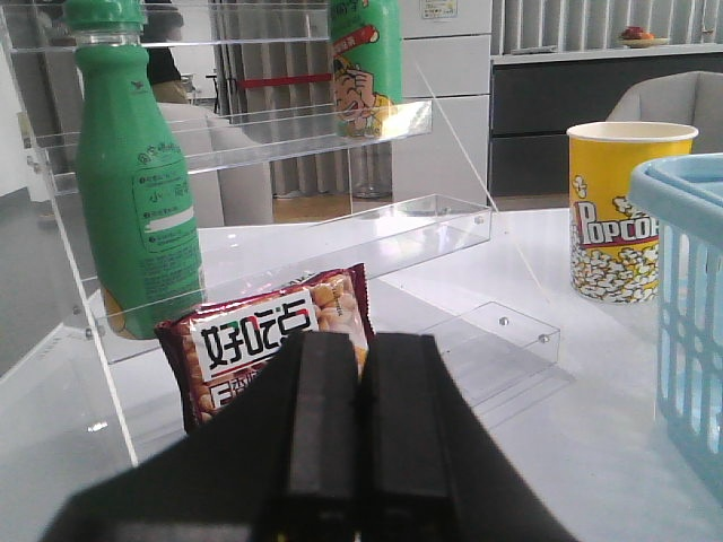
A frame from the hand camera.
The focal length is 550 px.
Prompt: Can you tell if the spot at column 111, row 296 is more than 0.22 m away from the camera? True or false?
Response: true

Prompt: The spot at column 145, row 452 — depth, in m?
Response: 0.409

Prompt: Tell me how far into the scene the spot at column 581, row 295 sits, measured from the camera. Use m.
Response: 0.615

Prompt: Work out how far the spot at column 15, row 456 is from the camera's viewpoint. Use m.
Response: 0.413

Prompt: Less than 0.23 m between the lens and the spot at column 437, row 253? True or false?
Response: false

